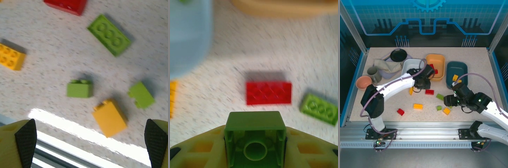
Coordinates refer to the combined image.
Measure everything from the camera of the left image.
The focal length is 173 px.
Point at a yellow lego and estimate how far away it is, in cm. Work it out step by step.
Pixel: (109, 117)
Endpoints: (101, 104), (118, 132)
Size in pixels = √((118 − 101)² + (132 − 104)²) = 33 px
Actual size ≈ 4.1 cm
Depth = focal length × actual size ÷ size in pixels = 173 × 4.1 ÷ 33 = 21.5 cm
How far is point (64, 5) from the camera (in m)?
0.266
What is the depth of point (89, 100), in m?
0.263
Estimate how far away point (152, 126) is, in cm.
8.2
